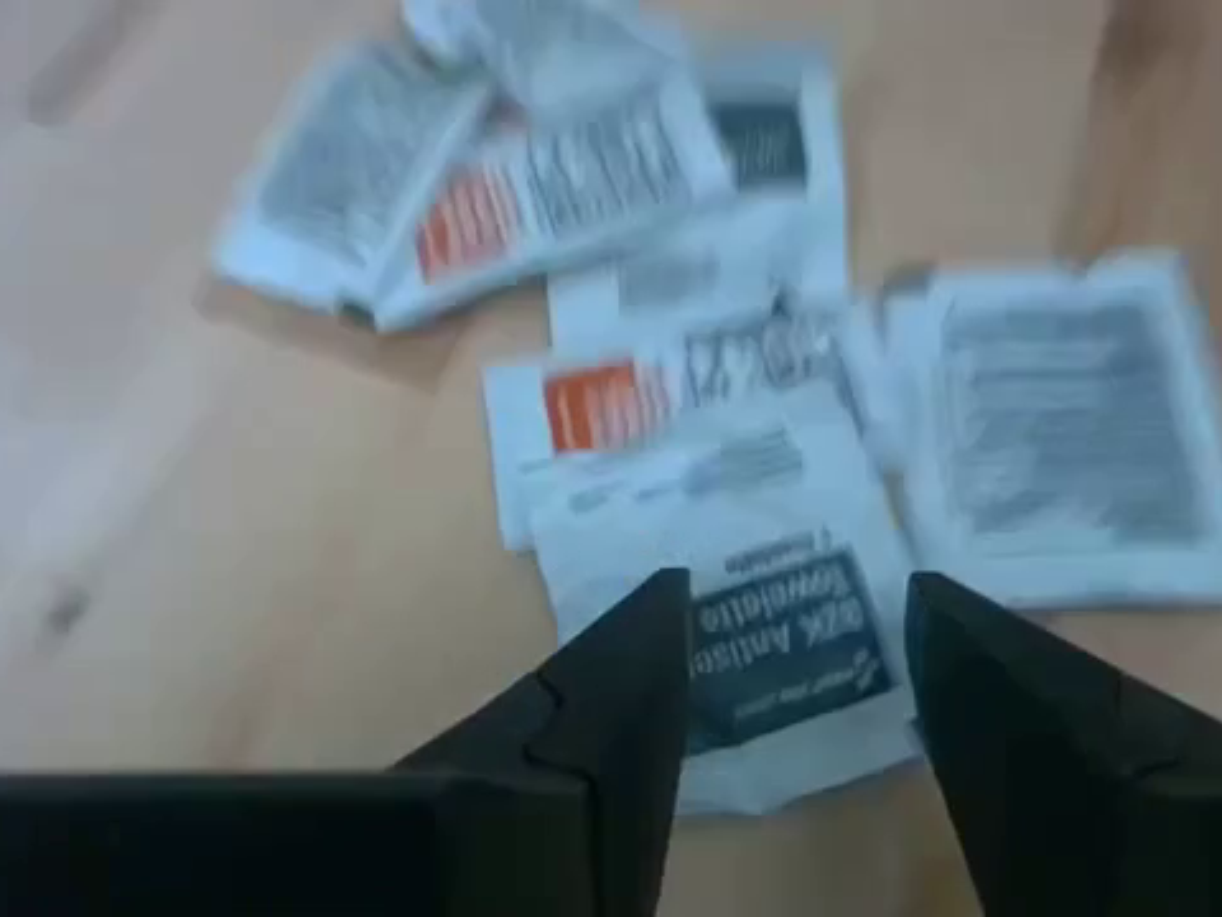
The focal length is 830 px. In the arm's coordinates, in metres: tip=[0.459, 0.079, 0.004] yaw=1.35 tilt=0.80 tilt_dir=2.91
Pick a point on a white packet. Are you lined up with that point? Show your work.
White packet: pixel (1073, 467)
Going straight down, the gripper lands at: (796, 609)
Error right in the picture ~ 0.042 m
Error up in the picture ~ 0.022 m
Picture right, in the arm's axes = (cos(yaw), sin(yaw)) = (cos(1.35), sin(1.35)) = (0.219, 0.976)
Picture up, in the arm's axes = (-sin(yaw), cos(yaw)) = (-0.976, 0.219)
Move = error right * picture right + error up * picture up = 0.042 * (0.219, 0.976) + 0.022 * (-0.976, 0.219) = (-0.012, 0.046) m
New position = tip + move = (0.459, 0.079) + (-0.012, 0.046) = (0.447, 0.125) m
Length of the move = sqrt((-0.012)**2 + 0.046**2) = 0.048 m
Lined up (within 0.02 m)? 0.048 >= 0.02, so no
